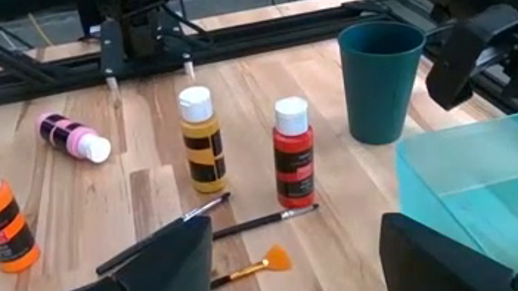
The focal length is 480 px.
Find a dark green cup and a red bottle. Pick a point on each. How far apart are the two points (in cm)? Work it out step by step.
Dark green cup: at (391, 70), depth ≈ 43.5 cm
Red bottle: at (294, 136), depth ≈ 38.7 cm
Offset across the image ≈ 11.1 cm
Depth offset = 43.5 − 38.7 = 4.8 cm
Total distance = √(offset across the image² + depth offset²) = √(11.1² + 4.8²) = 12.1 cm
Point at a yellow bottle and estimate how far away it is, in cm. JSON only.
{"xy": [198, 120], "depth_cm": 41.2}
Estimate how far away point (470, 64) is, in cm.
24.2
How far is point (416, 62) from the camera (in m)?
0.444
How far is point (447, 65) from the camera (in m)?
0.254
